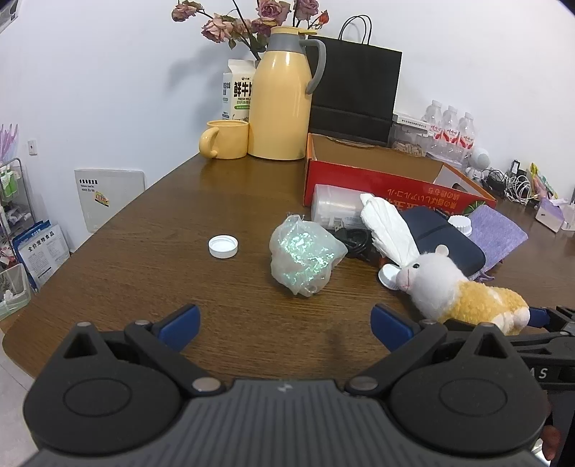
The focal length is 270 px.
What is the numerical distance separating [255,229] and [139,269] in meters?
0.144

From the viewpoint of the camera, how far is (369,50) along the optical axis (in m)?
0.540

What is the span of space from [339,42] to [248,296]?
66.5 centimetres

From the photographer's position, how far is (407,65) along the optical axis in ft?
2.044

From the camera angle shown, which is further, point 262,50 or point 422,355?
point 262,50

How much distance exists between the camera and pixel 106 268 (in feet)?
0.746

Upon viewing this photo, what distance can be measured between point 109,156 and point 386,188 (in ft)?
3.381

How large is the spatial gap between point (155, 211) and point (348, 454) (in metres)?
0.364

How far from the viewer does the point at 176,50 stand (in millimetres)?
660

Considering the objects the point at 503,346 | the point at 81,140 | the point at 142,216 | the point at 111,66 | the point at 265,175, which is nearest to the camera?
the point at 503,346

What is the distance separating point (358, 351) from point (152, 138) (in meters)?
0.946

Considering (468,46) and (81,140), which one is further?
(81,140)

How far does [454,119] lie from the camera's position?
666 millimetres

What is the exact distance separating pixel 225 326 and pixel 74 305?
0.470 ft

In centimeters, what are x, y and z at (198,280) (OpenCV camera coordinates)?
(-8.0, 3.7, 23.5)

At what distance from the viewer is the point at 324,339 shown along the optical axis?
0.193m

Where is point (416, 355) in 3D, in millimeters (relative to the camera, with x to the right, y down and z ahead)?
(40, 36, 70)

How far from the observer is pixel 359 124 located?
2.108 ft

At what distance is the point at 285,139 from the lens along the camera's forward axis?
1.807ft

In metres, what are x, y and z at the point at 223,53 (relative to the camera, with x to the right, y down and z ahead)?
(-0.193, -0.573, 0.666)

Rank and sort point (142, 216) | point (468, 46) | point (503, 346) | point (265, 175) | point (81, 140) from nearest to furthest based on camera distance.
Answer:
point (503, 346) → point (142, 216) → point (265, 175) → point (468, 46) → point (81, 140)

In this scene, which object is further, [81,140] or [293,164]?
[81,140]

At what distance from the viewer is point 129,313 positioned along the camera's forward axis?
188 millimetres
